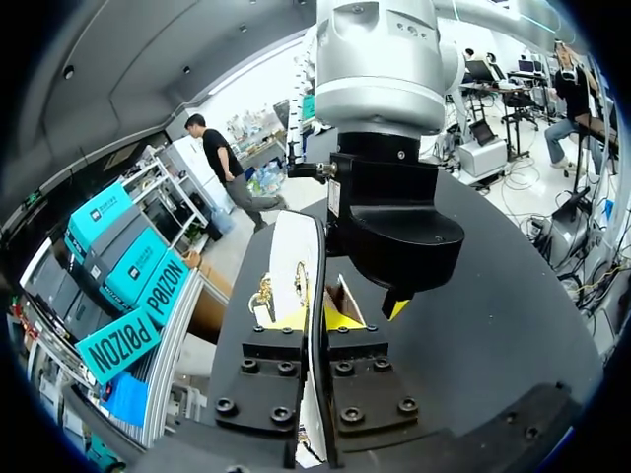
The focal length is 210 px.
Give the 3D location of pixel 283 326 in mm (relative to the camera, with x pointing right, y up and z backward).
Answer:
(-15, -44, -92)

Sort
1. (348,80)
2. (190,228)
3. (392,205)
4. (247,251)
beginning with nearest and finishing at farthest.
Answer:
(348,80)
(392,205)
(247,251)
(190,228)

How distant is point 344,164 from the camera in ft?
0.41

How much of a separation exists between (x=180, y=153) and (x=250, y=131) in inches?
73.30

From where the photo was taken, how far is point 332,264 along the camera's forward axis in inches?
17.76

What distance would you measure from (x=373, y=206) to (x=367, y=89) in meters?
0.07

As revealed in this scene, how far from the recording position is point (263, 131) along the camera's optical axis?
178.35 inches

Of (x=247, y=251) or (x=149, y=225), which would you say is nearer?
(x=247, y=251)

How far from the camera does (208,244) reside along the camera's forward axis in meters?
3.65

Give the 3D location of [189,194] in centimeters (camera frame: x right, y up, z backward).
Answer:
(-243.3, 77.4, -347.9)

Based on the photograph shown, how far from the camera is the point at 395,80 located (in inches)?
3.38

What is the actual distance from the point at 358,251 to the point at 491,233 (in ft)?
1.16

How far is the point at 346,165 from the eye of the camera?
0.12 m

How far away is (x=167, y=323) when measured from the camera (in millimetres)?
626

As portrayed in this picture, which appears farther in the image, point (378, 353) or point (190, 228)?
point (190, 228)

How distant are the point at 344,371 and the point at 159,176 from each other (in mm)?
4028

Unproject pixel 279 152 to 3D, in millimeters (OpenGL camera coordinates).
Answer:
(-804, 1853, -4405)

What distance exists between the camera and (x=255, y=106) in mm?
4197

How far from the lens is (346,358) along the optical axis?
7.5 cm

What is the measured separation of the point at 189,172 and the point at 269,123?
2201 millimetres

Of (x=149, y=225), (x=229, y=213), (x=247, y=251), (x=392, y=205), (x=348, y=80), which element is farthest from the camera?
(x=229, y=213)

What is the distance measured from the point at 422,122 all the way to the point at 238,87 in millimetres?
5502

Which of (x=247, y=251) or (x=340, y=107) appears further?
(x=247, y=251)
